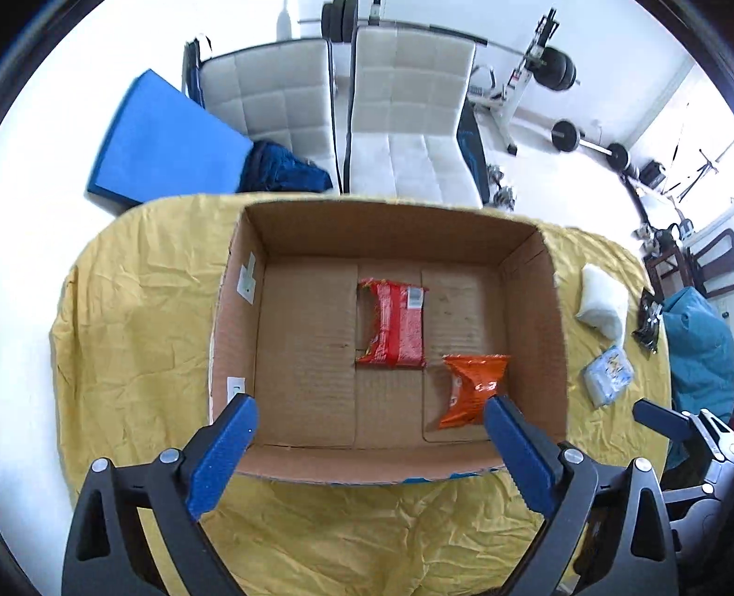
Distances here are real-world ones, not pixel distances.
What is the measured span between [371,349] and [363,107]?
0.83 meters

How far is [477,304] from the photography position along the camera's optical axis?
34.5 centimetres

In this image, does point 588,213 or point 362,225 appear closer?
point 362,225

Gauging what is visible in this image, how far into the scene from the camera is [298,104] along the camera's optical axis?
0.64 metres

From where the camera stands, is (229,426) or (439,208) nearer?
(229,426)

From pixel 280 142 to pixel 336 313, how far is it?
673 mm

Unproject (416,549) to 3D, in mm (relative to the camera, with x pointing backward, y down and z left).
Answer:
(-243, 304, -61)

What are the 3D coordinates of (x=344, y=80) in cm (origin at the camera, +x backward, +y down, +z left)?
(-144.1, -139.6, 14.7)

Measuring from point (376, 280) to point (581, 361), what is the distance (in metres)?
0.34

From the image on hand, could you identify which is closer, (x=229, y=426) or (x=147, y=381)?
(x=229, y=426)

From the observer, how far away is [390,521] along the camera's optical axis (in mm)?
258

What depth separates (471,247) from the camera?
1.065 ft

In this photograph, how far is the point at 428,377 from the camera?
1.028 ft

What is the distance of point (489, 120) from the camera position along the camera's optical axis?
1621 mm

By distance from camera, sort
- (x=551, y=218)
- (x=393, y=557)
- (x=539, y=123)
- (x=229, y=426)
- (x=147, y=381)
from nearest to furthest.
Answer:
(x=229, y=426) → (x=393, y=557) → (x=147, y=381) → (x=551, y=218) → (x=539, y=123)

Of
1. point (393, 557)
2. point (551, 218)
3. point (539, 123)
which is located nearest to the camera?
point (393, 557)

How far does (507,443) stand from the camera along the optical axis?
3.23 inches

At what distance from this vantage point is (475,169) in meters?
1.23

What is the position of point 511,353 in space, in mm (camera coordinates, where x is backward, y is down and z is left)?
(-318, 67, -180)

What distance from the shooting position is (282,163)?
0.70 metres

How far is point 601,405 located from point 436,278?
0.33m

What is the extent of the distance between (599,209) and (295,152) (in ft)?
6.43

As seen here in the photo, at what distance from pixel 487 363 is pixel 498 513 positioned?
207 mm
